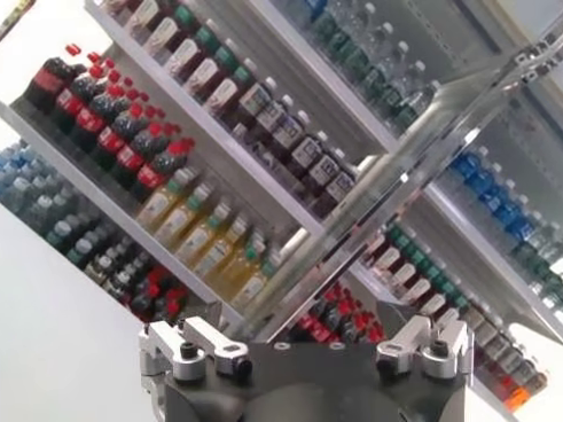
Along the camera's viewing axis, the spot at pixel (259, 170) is 107 cm out.
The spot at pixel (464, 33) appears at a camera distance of 132 cm.
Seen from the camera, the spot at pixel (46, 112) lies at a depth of 101 cm.
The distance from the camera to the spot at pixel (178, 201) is 109 cm.
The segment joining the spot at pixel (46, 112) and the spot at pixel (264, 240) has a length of 71 cm.
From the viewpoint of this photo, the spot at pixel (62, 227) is 104 cm away.
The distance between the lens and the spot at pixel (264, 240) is 122 cm.
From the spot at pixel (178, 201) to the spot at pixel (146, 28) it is 49 cm.
